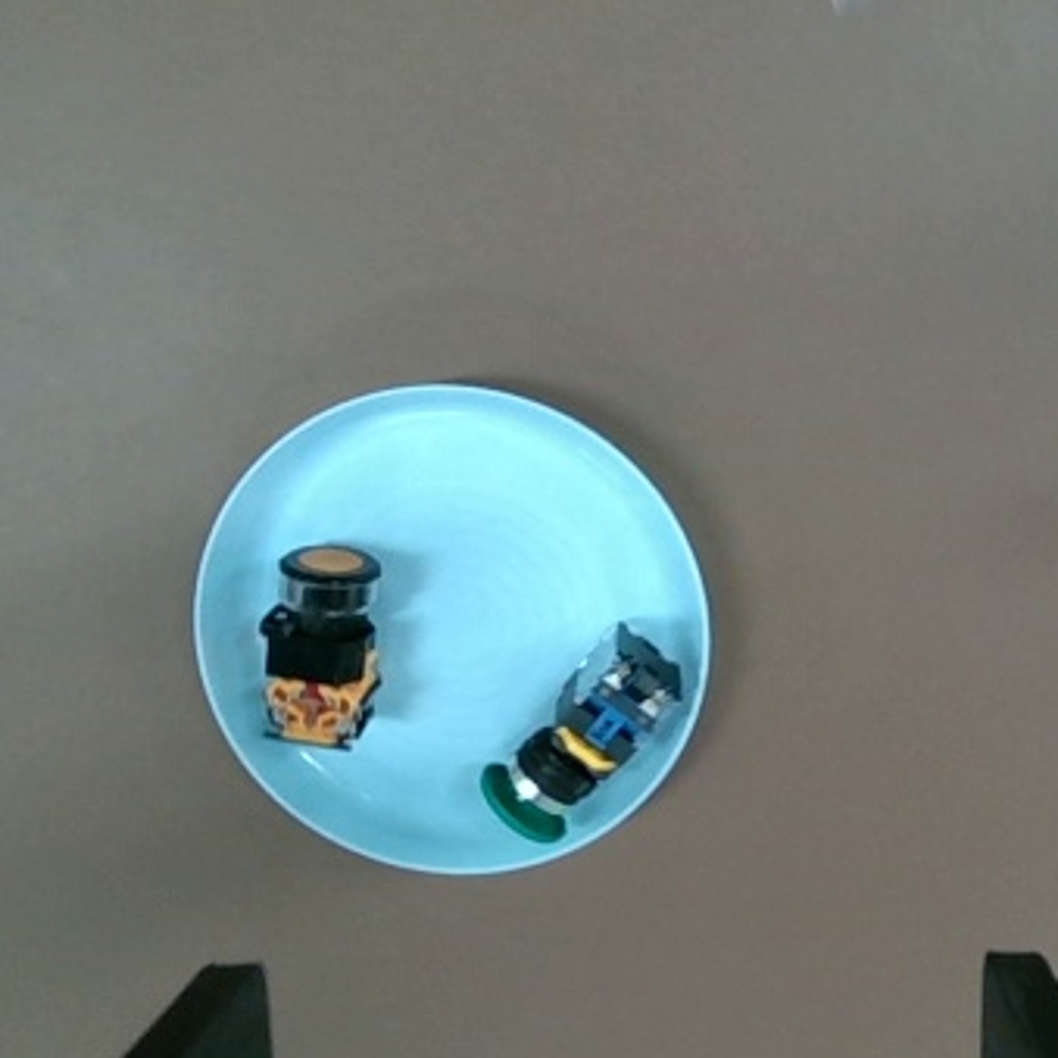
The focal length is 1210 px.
1. is the light blue plate over 10 centimeters wide
Write 1 for yes and 0 for no.
1
2. I'd like the distance from the camera to the light blue plate. Report lengths in cm.
44.3 centimeters.
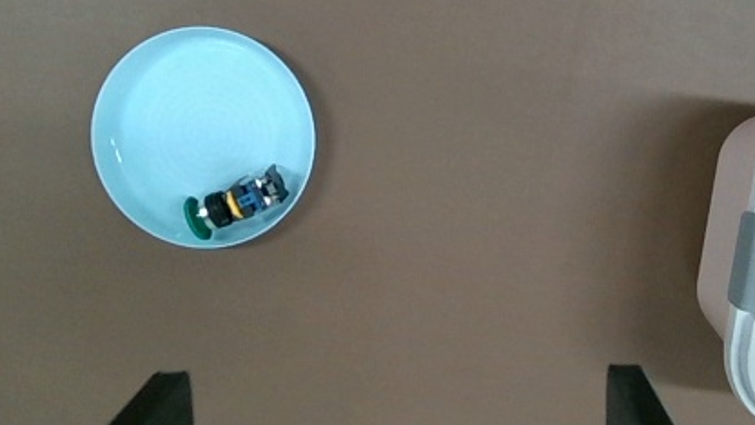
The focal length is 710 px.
3. I'd like the distance from the camera to the light blue plate. Report lengths in cm.
59.5 centimeters.
